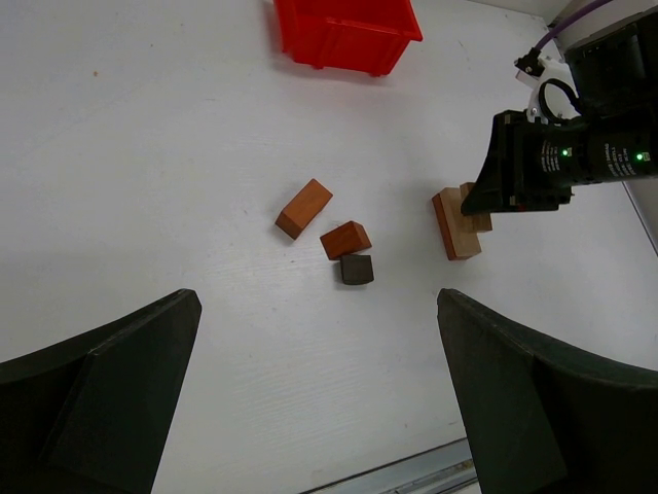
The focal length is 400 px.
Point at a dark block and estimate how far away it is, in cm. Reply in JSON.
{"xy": [357, 270], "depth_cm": 43.4}
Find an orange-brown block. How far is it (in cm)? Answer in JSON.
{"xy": [305, 208], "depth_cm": 42.4}
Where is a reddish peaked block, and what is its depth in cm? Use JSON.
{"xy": [345, 240], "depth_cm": 44.0}
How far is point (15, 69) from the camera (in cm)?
39.6
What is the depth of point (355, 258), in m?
0.438
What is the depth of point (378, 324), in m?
0.440
